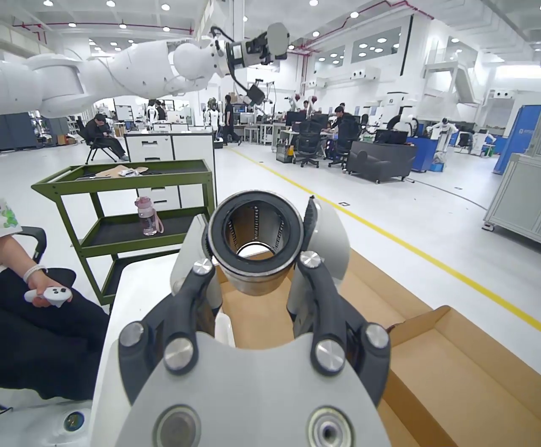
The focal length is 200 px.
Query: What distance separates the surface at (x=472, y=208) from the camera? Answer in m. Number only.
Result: 2.44
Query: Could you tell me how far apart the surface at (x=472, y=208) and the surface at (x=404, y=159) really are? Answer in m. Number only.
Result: 1.23
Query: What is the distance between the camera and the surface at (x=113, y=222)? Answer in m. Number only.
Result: 1.16
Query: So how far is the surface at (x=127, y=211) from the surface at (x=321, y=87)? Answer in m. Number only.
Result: 6.30
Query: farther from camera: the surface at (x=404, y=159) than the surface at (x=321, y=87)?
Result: No
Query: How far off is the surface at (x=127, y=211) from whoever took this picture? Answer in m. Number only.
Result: 2.19
